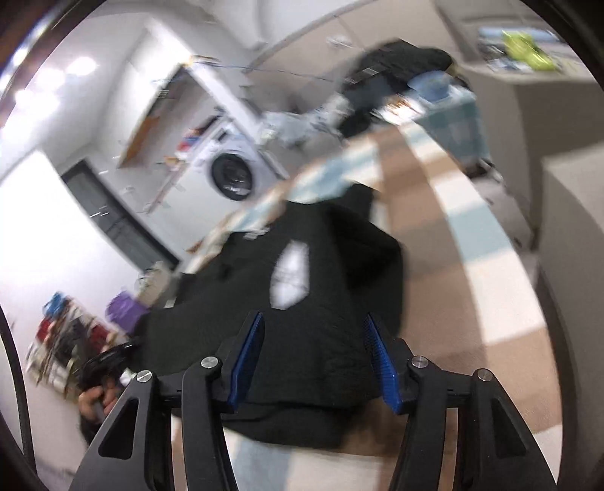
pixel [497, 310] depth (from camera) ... 4.6 in.
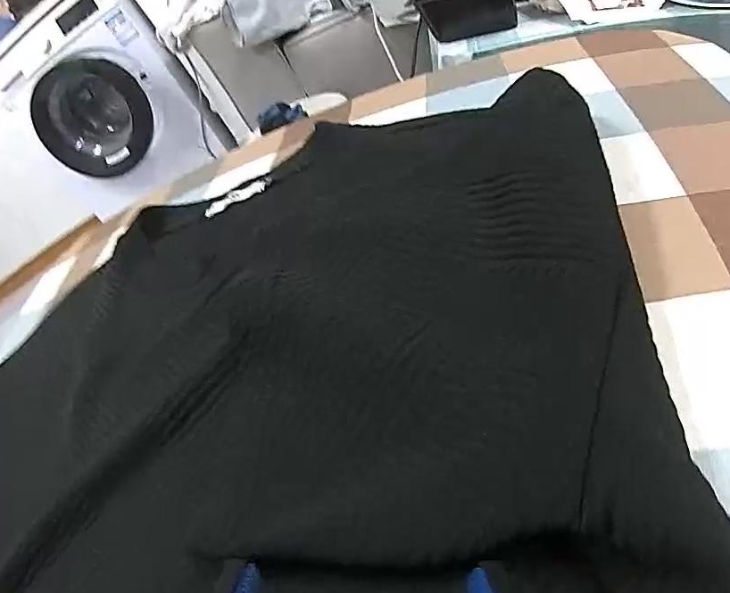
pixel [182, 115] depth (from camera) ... 74.7 in.
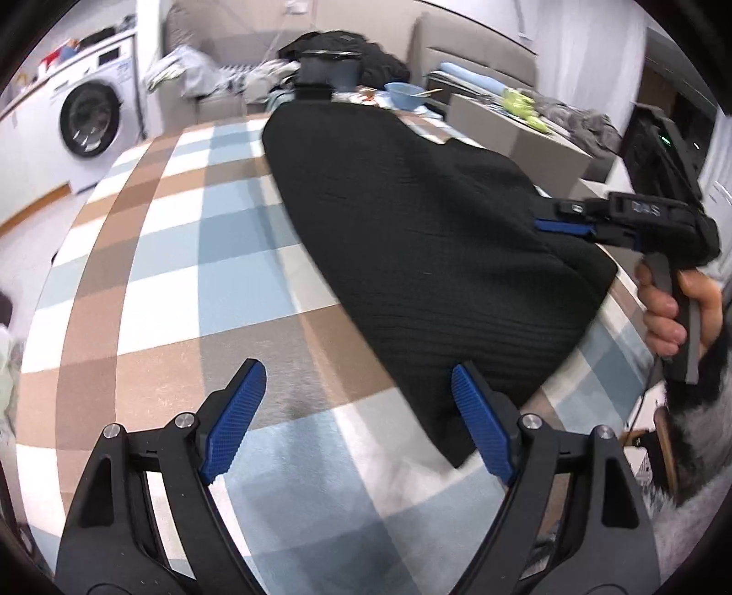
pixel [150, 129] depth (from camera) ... 48.6 in.
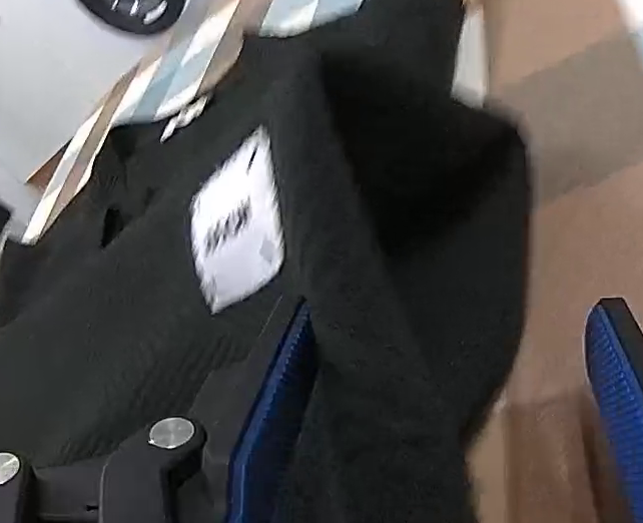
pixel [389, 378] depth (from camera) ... 5.2 in.
